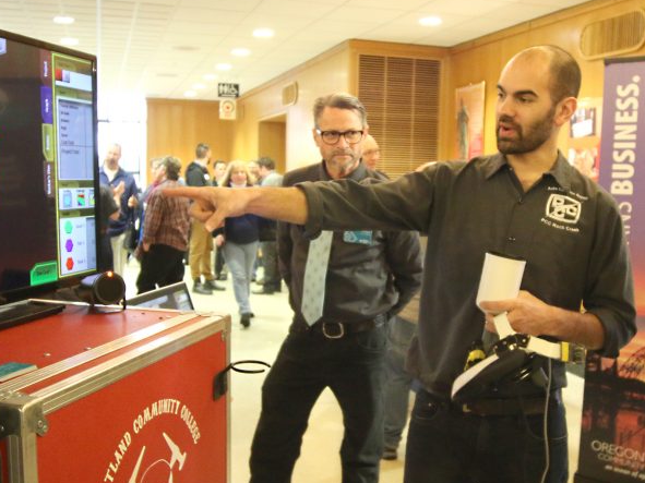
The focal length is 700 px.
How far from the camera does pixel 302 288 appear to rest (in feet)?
7.89

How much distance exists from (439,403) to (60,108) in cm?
108

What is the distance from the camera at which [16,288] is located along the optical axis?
138 cm

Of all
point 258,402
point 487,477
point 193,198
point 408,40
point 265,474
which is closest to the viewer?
point 193,198

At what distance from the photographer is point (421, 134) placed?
887cm

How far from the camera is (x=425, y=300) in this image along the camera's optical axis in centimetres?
182

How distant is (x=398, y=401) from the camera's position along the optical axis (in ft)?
11.9

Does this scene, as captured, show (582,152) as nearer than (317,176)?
No

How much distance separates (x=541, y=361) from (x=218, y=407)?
76 centimetres

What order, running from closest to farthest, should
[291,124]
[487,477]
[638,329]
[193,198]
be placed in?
[193,198] → [487,477] → [638,329] → [291,124]

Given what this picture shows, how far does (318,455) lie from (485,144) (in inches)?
202

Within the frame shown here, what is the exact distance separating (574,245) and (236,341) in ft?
15.1

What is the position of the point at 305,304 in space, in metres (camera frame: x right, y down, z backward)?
(-0.06, 0.21, -2.34)

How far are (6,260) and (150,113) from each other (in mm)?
15911

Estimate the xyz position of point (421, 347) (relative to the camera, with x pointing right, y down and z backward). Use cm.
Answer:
(25, 27, -179)

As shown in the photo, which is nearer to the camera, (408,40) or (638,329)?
(638,329)

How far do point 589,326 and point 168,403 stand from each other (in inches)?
37.6

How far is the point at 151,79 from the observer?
509 inches

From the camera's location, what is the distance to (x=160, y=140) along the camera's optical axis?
1664 cm

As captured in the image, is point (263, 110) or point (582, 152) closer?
point (582, 152)

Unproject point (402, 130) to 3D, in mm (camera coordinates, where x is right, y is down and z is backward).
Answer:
(995, -1385, -8762)

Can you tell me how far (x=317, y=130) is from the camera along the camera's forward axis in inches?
100

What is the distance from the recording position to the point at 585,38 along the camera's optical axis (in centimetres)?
629
